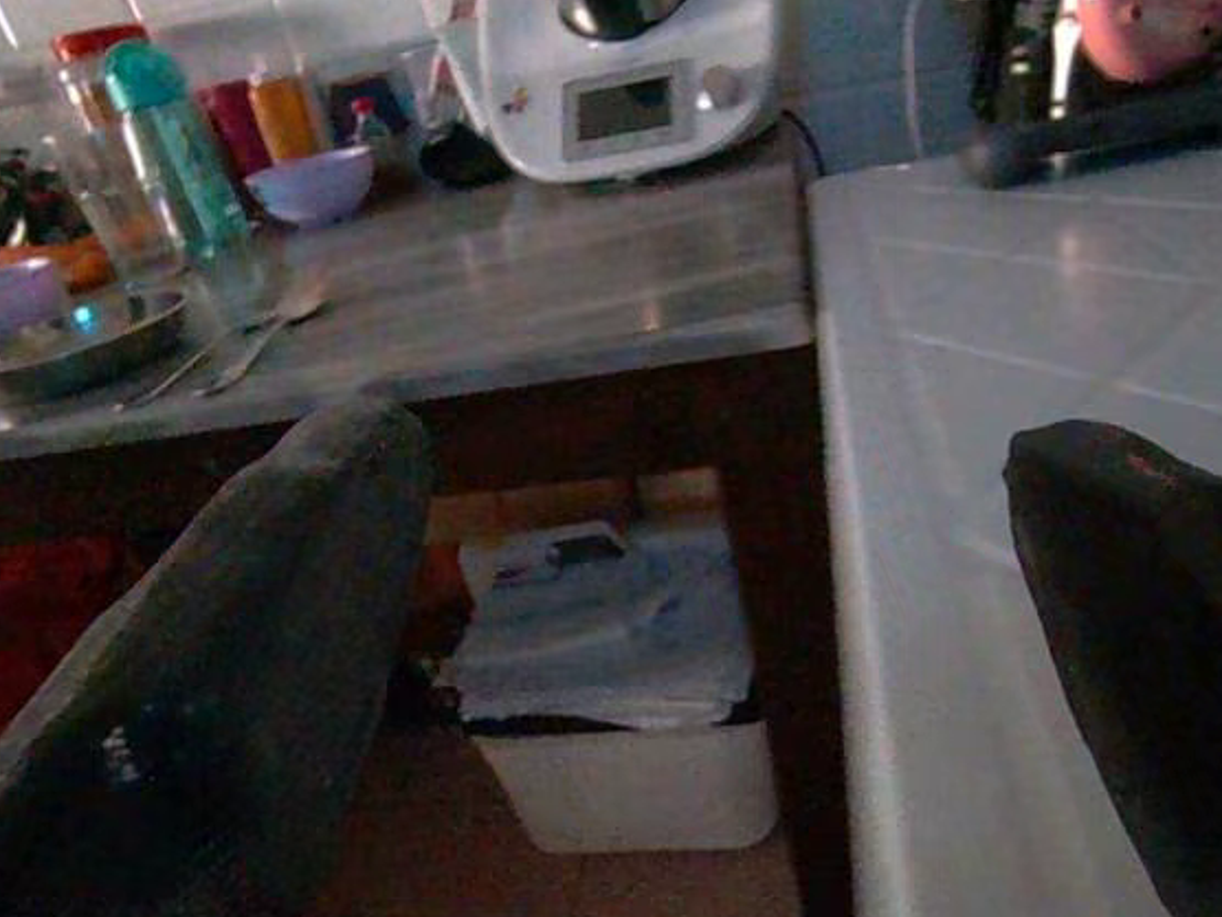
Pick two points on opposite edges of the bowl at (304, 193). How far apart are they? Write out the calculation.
Actual size ≈ 12.0 cm
Opposite edges: (262, 204), (372, 176)
Size in the image = √((372 − 262)² + (204 − 176)²) = 114 px
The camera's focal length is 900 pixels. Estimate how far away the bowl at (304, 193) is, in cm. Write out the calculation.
Depth = focal length × actual size / size in the image = 900 × 12.0 / 114 = 94.7 cm
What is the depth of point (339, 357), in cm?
53.1
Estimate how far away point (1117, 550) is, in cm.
7.9
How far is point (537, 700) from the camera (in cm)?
93.8
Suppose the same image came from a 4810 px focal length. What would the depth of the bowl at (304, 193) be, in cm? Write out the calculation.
Depth = focal length × actual size / size in the image = 4810 × 12.0 / 114 = 506.3 cm
